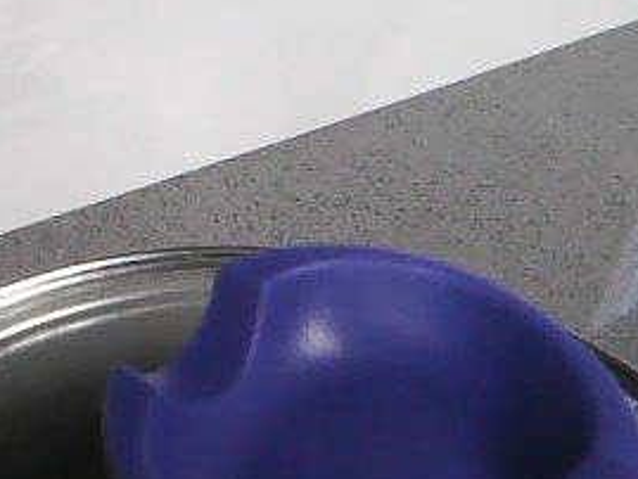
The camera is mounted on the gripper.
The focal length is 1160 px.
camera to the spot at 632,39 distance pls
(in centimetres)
about 63.4 centimeters
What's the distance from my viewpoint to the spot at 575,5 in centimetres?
about 63.0 centimeters
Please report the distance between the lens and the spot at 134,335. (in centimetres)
about 20.7 centimeters
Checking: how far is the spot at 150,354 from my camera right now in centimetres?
about 20.8 centimeters
